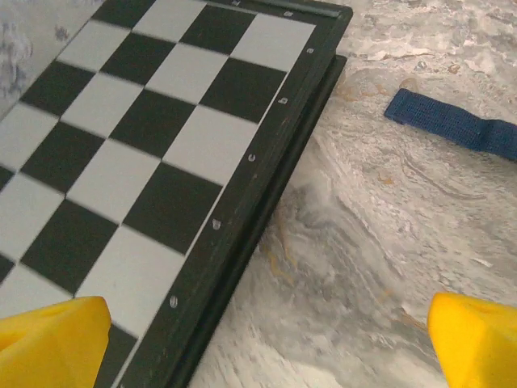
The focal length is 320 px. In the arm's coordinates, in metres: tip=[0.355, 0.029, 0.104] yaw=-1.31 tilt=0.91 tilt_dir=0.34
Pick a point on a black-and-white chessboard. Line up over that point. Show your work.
Black-and-white chessboard: at (137, 145)
Going straight down, the gripper lands at: (283, 329)
Error right in the picture ≈ -0.078 m
Error up in the picture ≈ 0.094 m
Picture right, in the arm's axes = (cos(yaw), sin(yaw)) = (cos(-1.31), sin(-1.31)) = (0.258, -0.966)
Picture up, in the arm's axes = (-sin(yaw), cos(yaw)) = (0.966, 0.258)
Move = error right × picture right + error up × picture up = -0.078 × (0.258, -0.966) + 0.094 × (0.966, 0.258) = (0.071, 0.100) m
Goal = tip + move = (0.355, 0.029) + (0.071, 0.100) = (0.426, 0.129) m
Distance to move = √(0.071² + 0.100²) = 0.123 m
Lined up already (within 0.02 m)? 0.123 ≥ 0.02, so no
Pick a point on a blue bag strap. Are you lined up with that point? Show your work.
Blue bag strap: at (452, 125)
Going straight down, the gripper lands at: (283, 329)
Error right in the picture ≈ 0.109 m
Error up in the picture ≈ 0.115 m
Picture right, in the arm's axes = (cos(yaw), sin(yaw)) = (cos(-1.31), sin(-1.31)) = (0.258, -0.966)
Picture up, in the arm's axes = (-sin(yaw), cos(yaw)) = (0.966, 0.258)
Move = error right × picture right + error up × picture up = 0.109 × (0.258, -0.966) + 0.115 × (0.966, 0.258) = (0.139, -0.076) m
Goal = tip + move = (0.355, 0.029) + (0.139, -0.076) = (0.494, -0.047) m
Distance to move = √(0.139² + (-0.076)²) = 0.158 m
Lined up (within 0.02 m)? 0.158 ≥ 0.02, so no
